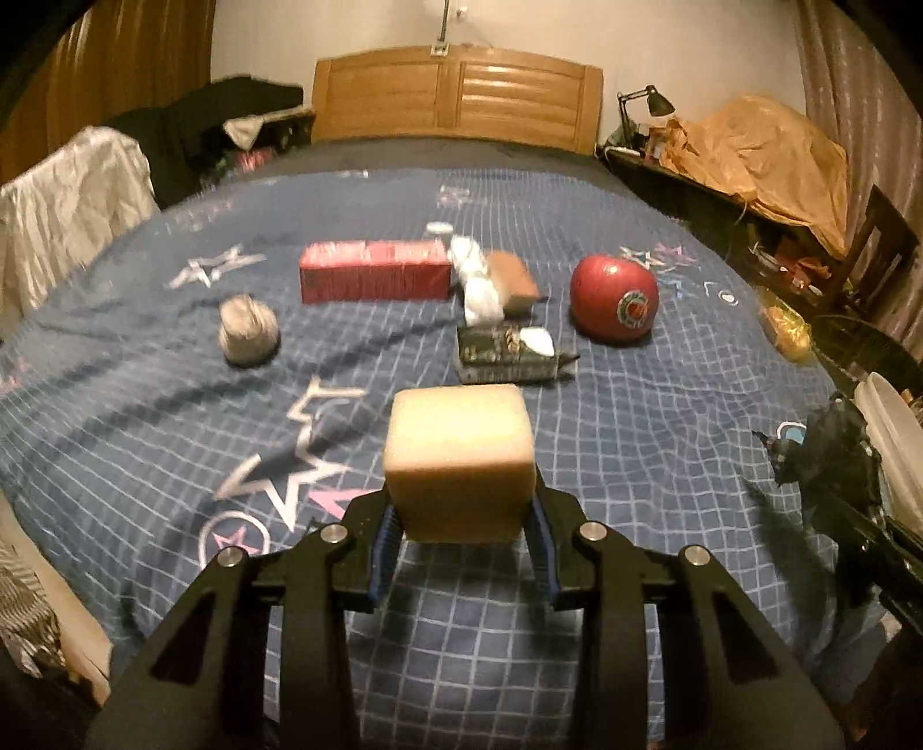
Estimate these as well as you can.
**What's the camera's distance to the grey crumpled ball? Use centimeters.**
approximately 21.1 centimeters

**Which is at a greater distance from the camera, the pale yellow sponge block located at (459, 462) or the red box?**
the red box

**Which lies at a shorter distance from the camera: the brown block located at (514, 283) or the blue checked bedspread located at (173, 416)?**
the blue checked bedspread

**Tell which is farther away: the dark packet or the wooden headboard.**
the wooden headboard

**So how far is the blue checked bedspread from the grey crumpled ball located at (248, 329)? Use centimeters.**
approximately 8.1 centimeters

